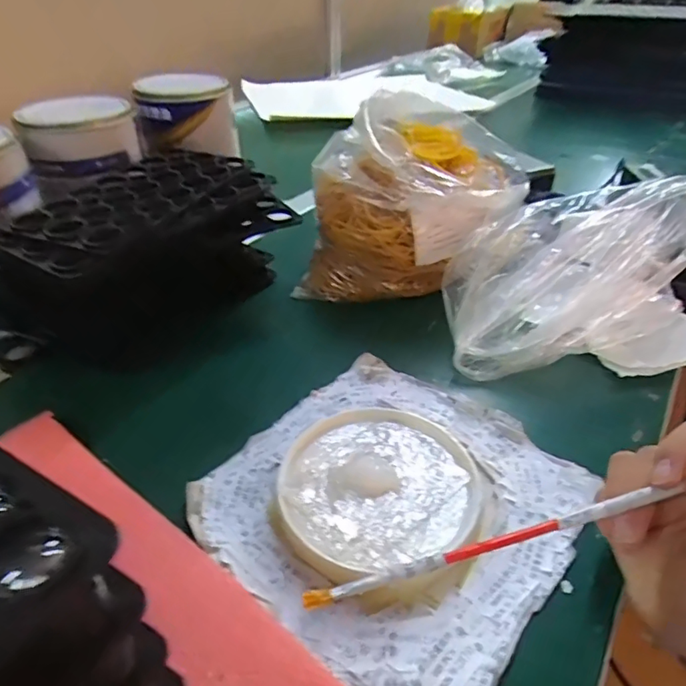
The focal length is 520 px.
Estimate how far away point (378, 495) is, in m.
0.309
